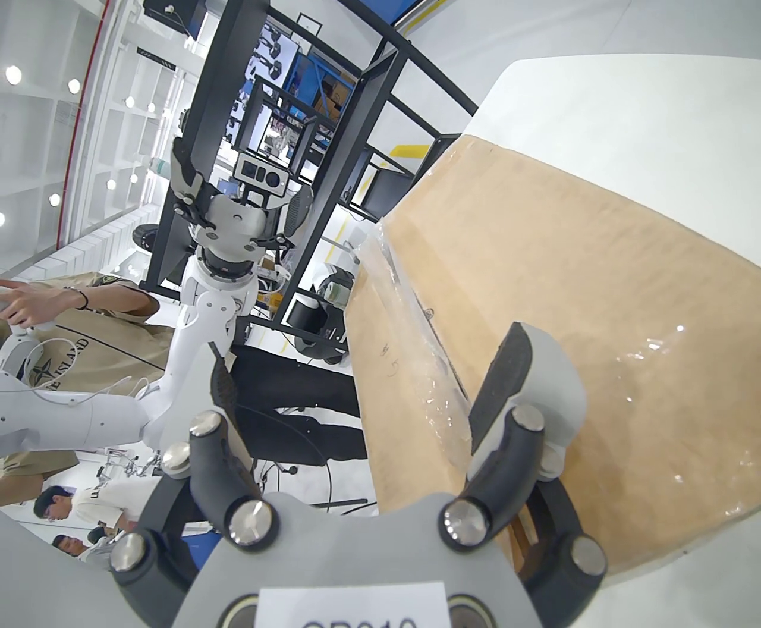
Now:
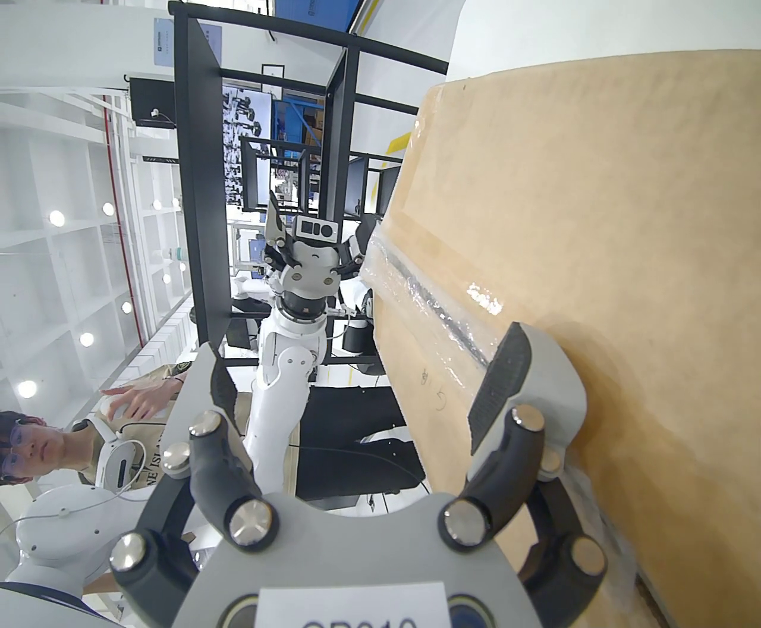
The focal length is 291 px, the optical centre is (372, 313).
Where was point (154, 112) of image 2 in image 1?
[169, 8]
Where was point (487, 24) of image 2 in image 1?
[524, 94]
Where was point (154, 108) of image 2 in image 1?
[170, 5]
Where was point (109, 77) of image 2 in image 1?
out of view
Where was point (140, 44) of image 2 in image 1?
out of view
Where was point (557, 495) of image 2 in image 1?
on the gripper
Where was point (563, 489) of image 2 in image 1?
on the gripper
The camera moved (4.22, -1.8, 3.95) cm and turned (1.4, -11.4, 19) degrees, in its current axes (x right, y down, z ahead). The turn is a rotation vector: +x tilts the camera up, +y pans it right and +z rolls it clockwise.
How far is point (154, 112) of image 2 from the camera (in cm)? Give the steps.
In image 1: (169, 8)
Lens distortion: too large to triangulate
Depth by eye: about 273.5 cm
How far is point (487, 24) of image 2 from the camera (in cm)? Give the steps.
In image 1: (524, 94)
Lens distortion: too large to triangulate
Depth by eye: about 37.4 cm
